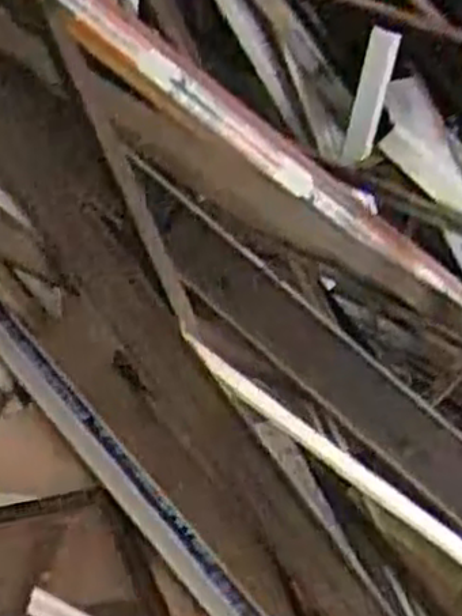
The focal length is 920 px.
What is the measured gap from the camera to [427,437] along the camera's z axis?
1407 millimetres

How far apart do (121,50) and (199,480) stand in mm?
754

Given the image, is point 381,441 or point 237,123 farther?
point 237,123

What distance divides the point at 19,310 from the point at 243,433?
519mm

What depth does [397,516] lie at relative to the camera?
4.729 feet

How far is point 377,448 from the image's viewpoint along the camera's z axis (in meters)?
1.445

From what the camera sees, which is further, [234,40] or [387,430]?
[234,40]

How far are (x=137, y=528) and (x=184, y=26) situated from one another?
91.7 cm

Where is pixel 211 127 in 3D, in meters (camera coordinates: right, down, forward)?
(-0.037, -0.289, 1.575)

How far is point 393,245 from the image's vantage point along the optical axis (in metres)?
1.687

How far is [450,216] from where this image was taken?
164.6 centimetres

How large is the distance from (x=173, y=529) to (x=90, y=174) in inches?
25.73

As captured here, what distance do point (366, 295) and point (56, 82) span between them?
66.2cm

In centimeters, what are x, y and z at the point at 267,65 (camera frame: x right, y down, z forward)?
(5.5, -40.7, 168.4)

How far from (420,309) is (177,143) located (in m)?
0.516

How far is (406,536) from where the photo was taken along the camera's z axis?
56.89 inches

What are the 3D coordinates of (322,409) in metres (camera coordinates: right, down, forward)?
(0.144, 0.164, 1.476)

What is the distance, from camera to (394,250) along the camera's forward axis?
1.677 meters

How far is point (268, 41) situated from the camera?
1.668m

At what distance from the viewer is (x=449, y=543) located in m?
1.405

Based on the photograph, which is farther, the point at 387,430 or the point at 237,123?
the point at 237,123
